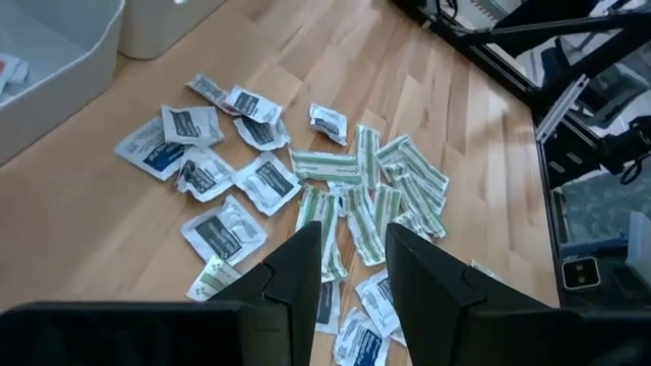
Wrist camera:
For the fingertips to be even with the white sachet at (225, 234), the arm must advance 14.4 centimetres.
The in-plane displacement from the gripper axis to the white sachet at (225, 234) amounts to 9.5 centimetres to the left and 7.4 centimetres down.
